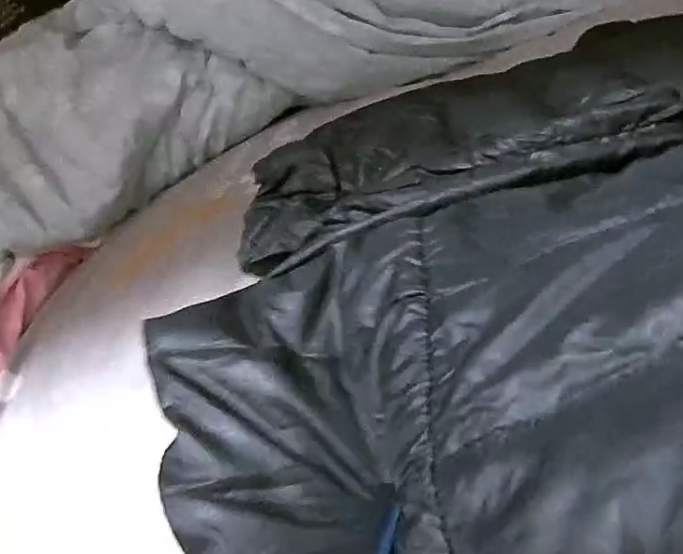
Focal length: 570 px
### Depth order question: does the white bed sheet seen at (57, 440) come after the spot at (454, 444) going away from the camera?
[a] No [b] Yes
[b]

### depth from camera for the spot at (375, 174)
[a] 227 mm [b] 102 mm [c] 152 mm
[a]

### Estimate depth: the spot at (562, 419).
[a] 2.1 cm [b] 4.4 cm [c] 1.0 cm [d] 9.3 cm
[d]

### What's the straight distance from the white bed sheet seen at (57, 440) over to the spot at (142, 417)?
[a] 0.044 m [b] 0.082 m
[b]

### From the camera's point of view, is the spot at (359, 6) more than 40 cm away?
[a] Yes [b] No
[a]

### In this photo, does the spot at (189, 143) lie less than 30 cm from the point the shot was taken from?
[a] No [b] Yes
[a]

